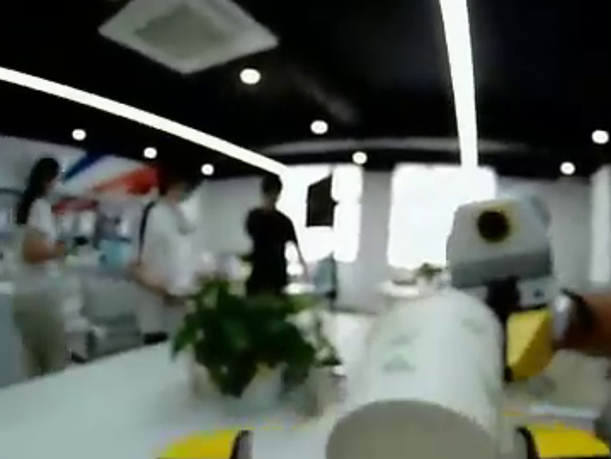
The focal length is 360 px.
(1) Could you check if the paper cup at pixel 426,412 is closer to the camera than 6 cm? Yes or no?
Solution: no
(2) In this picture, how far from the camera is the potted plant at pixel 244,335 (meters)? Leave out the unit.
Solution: 0.730
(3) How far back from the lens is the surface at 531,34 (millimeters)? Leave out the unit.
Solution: 2106
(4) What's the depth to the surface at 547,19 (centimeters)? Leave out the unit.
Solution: 185.6
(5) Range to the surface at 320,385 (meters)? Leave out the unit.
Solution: 0.801
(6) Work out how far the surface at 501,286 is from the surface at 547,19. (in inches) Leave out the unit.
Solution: 107.7
